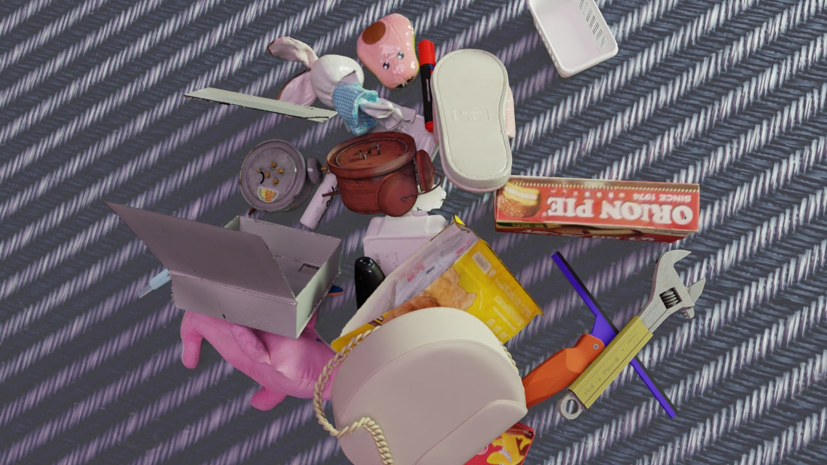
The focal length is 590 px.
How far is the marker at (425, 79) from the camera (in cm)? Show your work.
Edges: (425, 39), (430, 132)
Physical size across the view ≈ 13.2 cm
Size in pixels = √((430 - 425)² + (132 - 39)²) = 93 px
Depth = focal length × physical size / size in pixels = 590 × 13.2 / 93 = 83.7 cm
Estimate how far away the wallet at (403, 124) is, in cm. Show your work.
Edges: (360, 107), (434, 140)
Physical size across the view ≈ 11.5 cm
Size in pixels = √((434 - 360)² + (140 - 107)²) = 81 px
Depth = focal length × physical size / size in pixels = 590 × 11.5 / 81 = 83.8 cm
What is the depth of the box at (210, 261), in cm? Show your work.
Edges: (108, 205), (339, 261)
Physical size across the view ≈ 26.9 cm
Size in pixels = √((339 - 108)² + (261 - 205)²) = 238 px
Depth = focal length × physical size / size in pixels = 590 × 26.9 / 238 = 66.7 cm
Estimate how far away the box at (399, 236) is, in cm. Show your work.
Edges: (364, 255), (444, 190)
Physical size across the view ≈ 14.1 cm
Size in pixels = √((444 - 364)² + (255 - 190)²) = 103 px
Depth = focal length × physical size / size in pixels = 590 × 14.1 / 103 = 80.8 cm
